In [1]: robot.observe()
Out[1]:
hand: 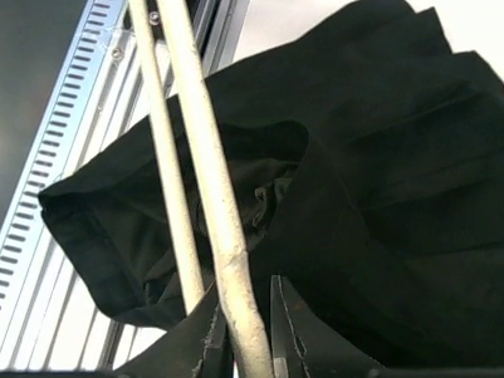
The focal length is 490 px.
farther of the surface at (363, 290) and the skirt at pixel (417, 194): The skirt at pixel (417, 194).
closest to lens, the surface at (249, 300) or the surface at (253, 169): The surface at (249, 300).
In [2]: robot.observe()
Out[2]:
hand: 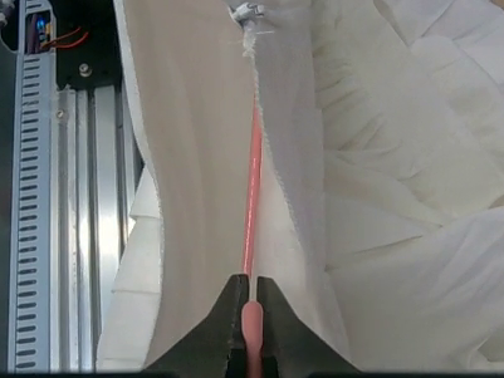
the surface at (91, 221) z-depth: 0.48 m.
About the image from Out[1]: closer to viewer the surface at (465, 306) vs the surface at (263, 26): The surface at (465, 306).
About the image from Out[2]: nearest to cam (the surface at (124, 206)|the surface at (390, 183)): The surface at (390, 183).
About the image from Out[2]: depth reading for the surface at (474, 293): 0.25 m.
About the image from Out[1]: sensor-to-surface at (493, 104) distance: 0.38 m.
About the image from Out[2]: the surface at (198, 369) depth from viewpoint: 0.08 m.
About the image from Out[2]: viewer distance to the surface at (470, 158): 0.29 m.
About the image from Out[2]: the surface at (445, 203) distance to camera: 0.29 m.
